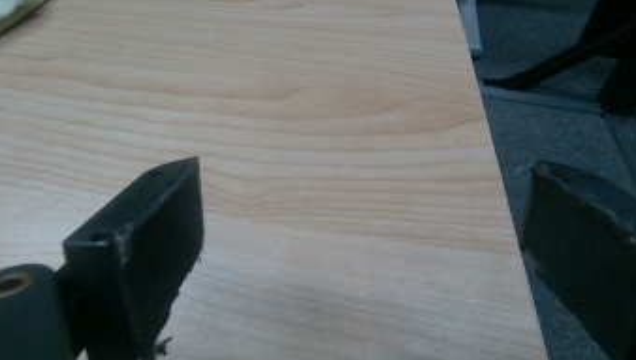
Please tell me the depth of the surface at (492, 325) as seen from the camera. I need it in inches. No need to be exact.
5 in
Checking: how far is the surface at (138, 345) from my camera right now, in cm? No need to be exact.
7 cm
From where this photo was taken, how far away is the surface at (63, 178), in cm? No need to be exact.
16 cm
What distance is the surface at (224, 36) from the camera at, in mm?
240 mm
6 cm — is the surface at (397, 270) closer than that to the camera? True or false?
False
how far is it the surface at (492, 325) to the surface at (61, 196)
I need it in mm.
158 mm
